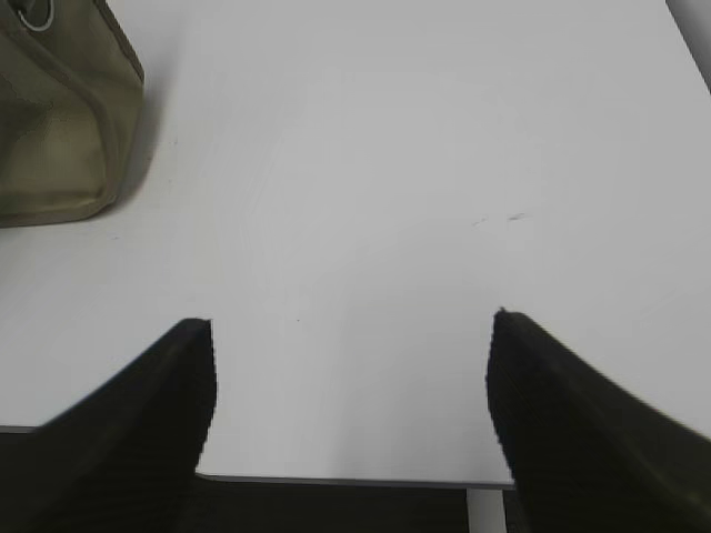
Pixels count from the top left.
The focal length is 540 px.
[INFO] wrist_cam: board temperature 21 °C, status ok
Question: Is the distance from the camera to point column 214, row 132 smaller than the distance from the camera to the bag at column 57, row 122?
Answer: No.

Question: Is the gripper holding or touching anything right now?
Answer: No, it appears to be empty.

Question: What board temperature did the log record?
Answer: 21 °C

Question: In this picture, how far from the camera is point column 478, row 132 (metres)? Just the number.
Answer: 0.440

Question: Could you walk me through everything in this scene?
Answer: A plain white tabletop fills most of the view, with a few small dark marks on its surface. An olive-brown fabric item that looks like a bag, with a metal ring near its top, sits partly in view at the upper left. Two dark, blurry gripper fingers reach in from the bottom corners, and the area beyond the table's near edge is dark.

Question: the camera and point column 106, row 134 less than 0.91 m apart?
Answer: Yes.

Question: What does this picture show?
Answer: It shows a mostly bare white table seen between two dark gripper fingers, with part of an olive-brown fabric item in the upper left corner.

